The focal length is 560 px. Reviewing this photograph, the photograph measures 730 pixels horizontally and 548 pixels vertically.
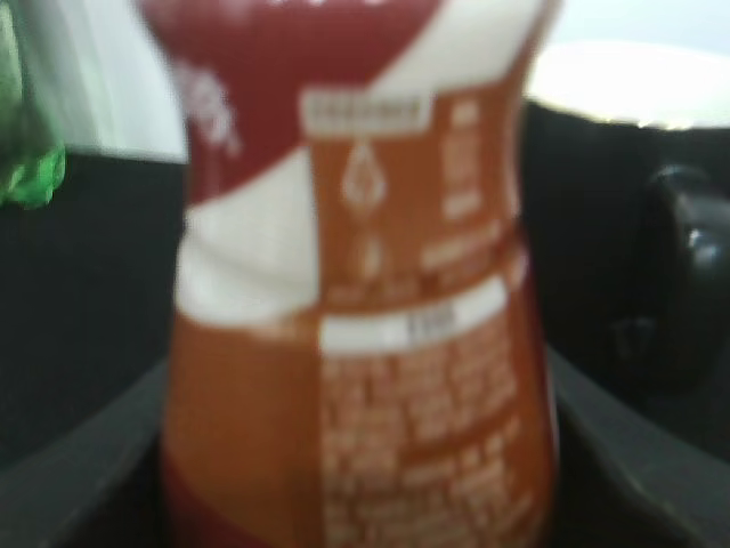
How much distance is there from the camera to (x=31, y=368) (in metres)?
0.275

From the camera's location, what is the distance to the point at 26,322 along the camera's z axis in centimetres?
30.5

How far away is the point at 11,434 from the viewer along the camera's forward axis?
242 millimetres

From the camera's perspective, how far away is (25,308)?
12.36 inches
